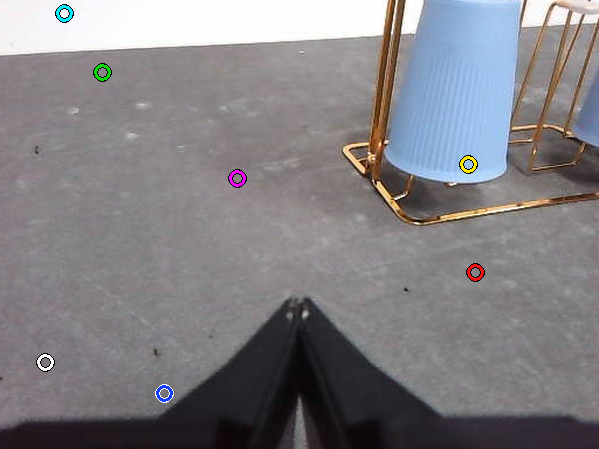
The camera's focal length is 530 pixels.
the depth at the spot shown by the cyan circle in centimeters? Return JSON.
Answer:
{"estimate_cm": 63.5}
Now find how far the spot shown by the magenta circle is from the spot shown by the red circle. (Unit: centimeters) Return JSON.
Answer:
{"estimate_cm": 19.0}
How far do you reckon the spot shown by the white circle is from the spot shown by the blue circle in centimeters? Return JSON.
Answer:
{"estimate_cm": 6.3}
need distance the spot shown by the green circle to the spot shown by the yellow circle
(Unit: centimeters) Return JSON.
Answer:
{"estimate_cm": 44.3}
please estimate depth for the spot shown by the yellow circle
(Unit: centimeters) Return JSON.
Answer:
{"estimate_cm": 33.5}
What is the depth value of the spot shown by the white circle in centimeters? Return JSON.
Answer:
{"estimate_cm": 26.0}
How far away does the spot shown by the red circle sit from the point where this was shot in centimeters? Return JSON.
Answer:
{"estimate_cm": 33.1}
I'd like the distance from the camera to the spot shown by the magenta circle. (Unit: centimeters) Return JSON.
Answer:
{"estimate_cm": 41.4}
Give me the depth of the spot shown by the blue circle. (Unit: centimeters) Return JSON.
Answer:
{"estimate_cm": 24.8}
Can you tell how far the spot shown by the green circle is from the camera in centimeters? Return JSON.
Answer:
{"estimate_cm": 59.8}
